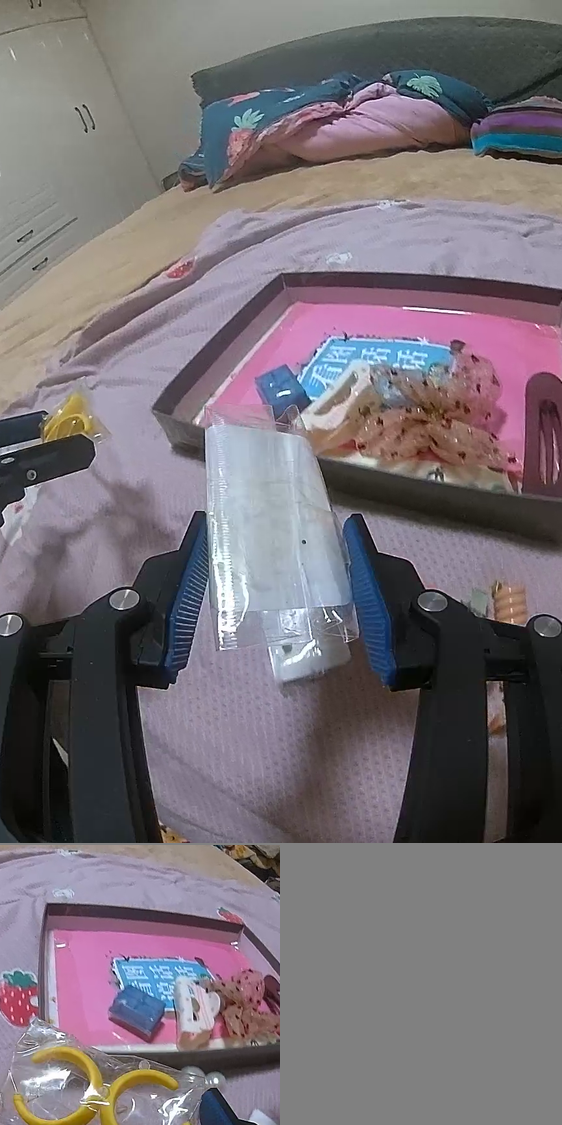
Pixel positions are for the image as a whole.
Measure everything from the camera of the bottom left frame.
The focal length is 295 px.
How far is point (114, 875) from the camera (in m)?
0.51
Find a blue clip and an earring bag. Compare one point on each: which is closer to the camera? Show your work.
Blue clip: pixel (136, 1012), depth ≈ 25.1 cm
Earring bag: pixel (98, 1095), depth ≈ 10.5 cm
Compare the depths: 10.5 < 25.1
Answer: earring bag
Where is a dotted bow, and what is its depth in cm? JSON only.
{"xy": [245, 999], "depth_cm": 28.6}
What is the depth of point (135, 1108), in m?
0.11
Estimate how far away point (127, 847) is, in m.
0.73
